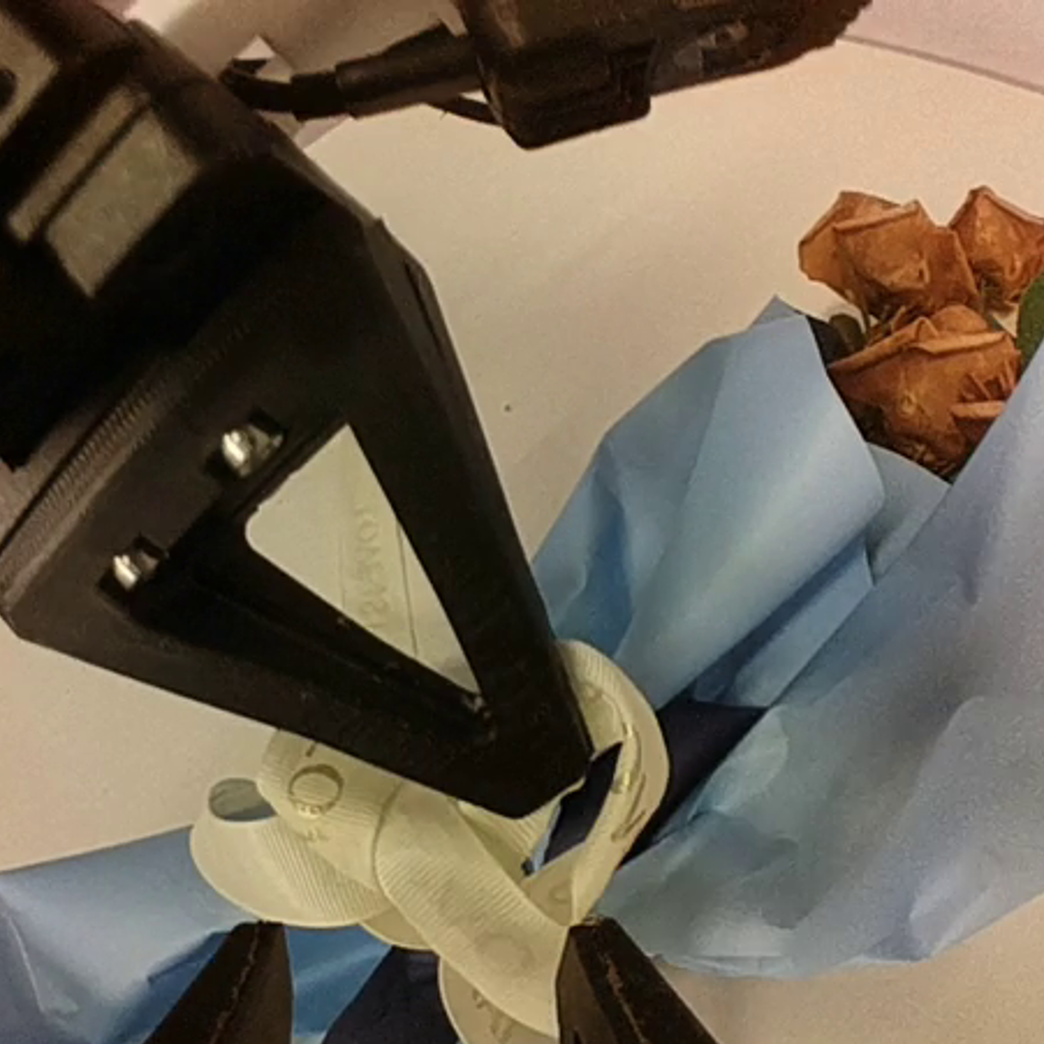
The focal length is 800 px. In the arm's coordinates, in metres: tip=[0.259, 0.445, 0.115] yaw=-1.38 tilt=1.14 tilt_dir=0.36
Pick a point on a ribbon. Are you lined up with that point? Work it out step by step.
Ribbon: pixel (394, 869)
Where the gripper would land, going straight down: (495, 976)
Offset right in the picture ≈ -0.012 m
Offset up in the picture ≈ 0.017 m
Picture right, in the arm's axes = (cos(yaw), sin(yaw)) = (cos(-1.38), sin(-1.38)) = (0.190, -0.982)
Picture up, in the arm's axes = (-sin(yaw), cos(yaw)) = (0.982, 0.190)
Move = offset right × picture right + offset up × picture up = -0.012 × (0.190, -0.982) + 0.017 × (0.982, 0.190) = (0.014, 0.015) m
New position = tip + move = (0.259, 0.445) + (0.014, 0.015) = (0.273, 0.460) m
Length of the move = √(0.014² + 0.015²) = 0.021 m
Lined up (within 0.02 m)? 0.021 ≥ 0.02, so no
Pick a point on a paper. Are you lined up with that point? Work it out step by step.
Paper: pixel (994, 697)
Where the gripper would land, going straight down: (495, 976)
Offset right in the picture ≈ 0.091 m
Offset up in the picture ≈ 0.031 m
Picture right, in the arm's axes = (cos(yaw), sin(yaw)) = (cos(-1.38), sin(-1.38)) = (0.190, -0.982)
Picture up, in the arm's axes = (-sin(yaw), cos(yaw)) = (0.982, 0.190)
Move = offset right × picture right + offset up × picture up = 0.091 × (0.190, -0.982) + 0.031 × (0.982, 0.190) = (0.048, -0.083) m
New position = tip + move = (0.259, 0.445) + (0.048, -0.083) = (0.307, 0.362) m
Length of the move = √(0.048² + (-0.083)²) = 0.096 m
Lined up (within 0.02 m)? 0.096 ≥ 0.02, so no
